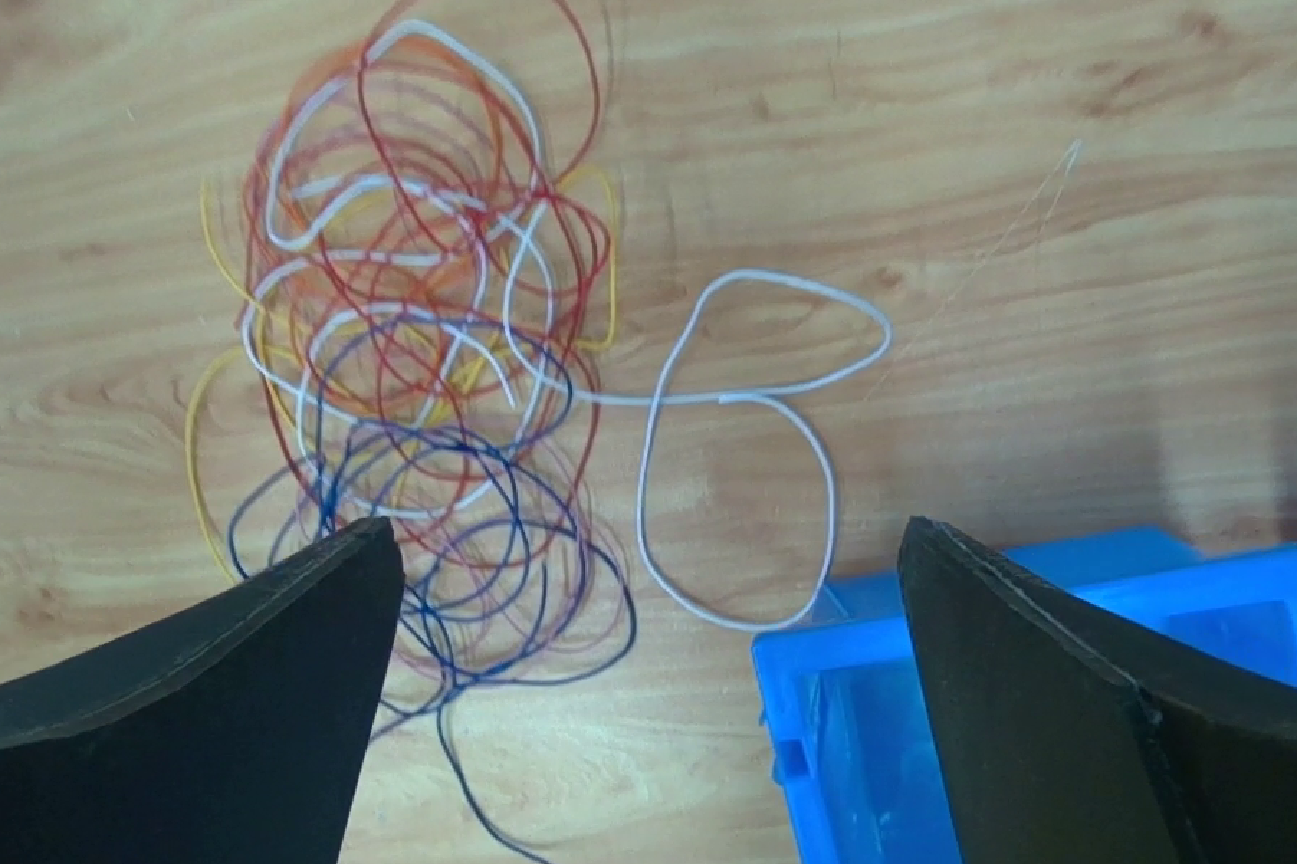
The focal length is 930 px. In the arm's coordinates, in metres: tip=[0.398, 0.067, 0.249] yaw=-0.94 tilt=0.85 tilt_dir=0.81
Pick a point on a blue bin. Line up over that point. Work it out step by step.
Blue bin: pixel (1247, 605)
Where the gripper would land: (775, 439)
Error right in the image: about 0.139 m
Error up in the image: about -0.039 m
Image right, in the arm's axes = (cos(yaw), sin(yaw)) = (cos(-0.94), sin(-0.94)) = (0.590, -0.808)
Image up, in the arm's axes = (-sin(yaw), cos(yaw)) = (0.808, 0.590)
Move = error right * image right + error up * image up = 0.139 * (0.590, -0.808) + (-0.039) * (0.808, 0.590) = (0.050, -0.135) m
Target = tip + move = (0.398, 0.067) + (0.050, -0.135) = (0.448, -0.068) m
Distance to move = sqrt(0.050^2 + (-0.135)^2) = 0.144 m
Already lined up (within 0.02 m)? 0.144 >= 0.02, so no
